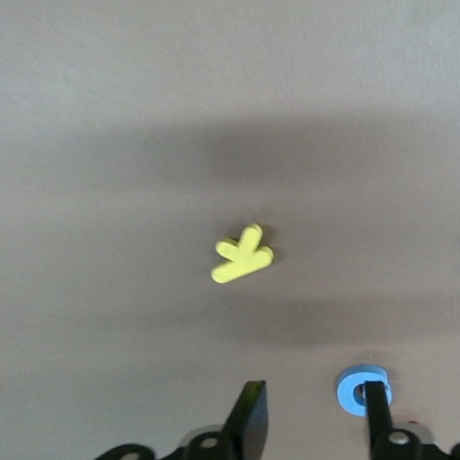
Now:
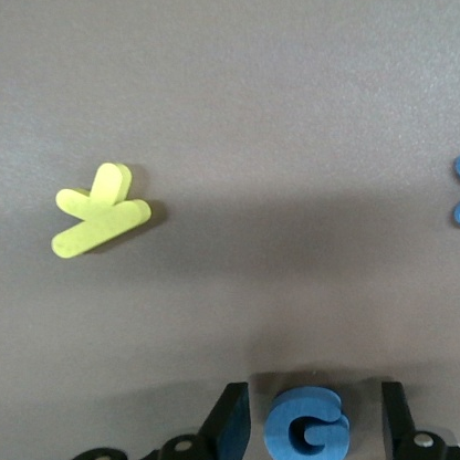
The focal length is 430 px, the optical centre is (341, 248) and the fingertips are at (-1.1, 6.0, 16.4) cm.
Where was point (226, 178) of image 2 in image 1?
[323, 236]
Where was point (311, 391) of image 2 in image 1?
[368, 368]
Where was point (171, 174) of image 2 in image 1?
[288, 231]
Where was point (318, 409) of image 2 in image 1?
[373, 378]
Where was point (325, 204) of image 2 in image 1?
[384, 254]
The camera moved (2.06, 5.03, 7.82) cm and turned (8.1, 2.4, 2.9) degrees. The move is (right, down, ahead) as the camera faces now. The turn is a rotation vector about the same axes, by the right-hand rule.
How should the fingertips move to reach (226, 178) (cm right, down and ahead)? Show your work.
Same point in image 1: (323, 236)
Lens distortion: small
Corrected for the turn = (323, 236) rotated by (-8.1, -2.4, -2.9) degrees = (306, 298)
Shift in y = 298 - 178 = 120 px
Pixels from centre = 298 - 248 = 50 px
Depth = (focal length * move down - pixels from centre * move ahead) / shift = (430 * 5.03 - 50 * 7.82) / 120 = (2162.9 - 391) / 120 = 1771.9 / 120 = 14.8 cm
Right of the camera = (x - centre x) * depth / focal length = (226 - 341) * 14.8 / 430 = -4.0 cm
Down from the camera = (y - centre y) * depth / focal length = (178 - 248) * 14.8 / 430 = -2.4 cm
From the fingertips = (right, down, depth) - fingertips = (-4.0, -2.4, 14.8) - (-1.1, 6.0, 16.4) = (-2.9, -8.4, -1.6) cm
Is that point where the fingertips would close? no
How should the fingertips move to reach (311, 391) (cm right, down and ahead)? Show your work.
Same point in image 1: (368, 368)
Lens distortion: small
Corrected for the turn = (368, 368) rotated by (-8.1, -2.4, -2.9) degrees = (359, 435)
Shift in x = 359 - 311 = 48 px
Pixels from centre = 359 - 341 = 18 px
Depth = (focal length * move right - pixels from centre * move ahead) / shift = (430 * 2.06 - 18 * 7.82) / 48 = (885.8 - 140.76) / 48 = 745.04 / 48 = 15.5 cm
Right of the camera = (x - centre x) * depth / focal length = (311 - 341) * 15.5 / 430 = -1.1 cm
Down from the camera = (y - centre y) * depth / focal length = (391 - 248) * 15.5 / 430 = 5.2 cm
From the fingertips = (right, down, depth) - fingertips = (-1.1, 5.2, 15.5) - (-1.1, 6.0, 16.4) = (0.0, -0.8, -0.9) cm
Is that point where the fingertips would close? yes
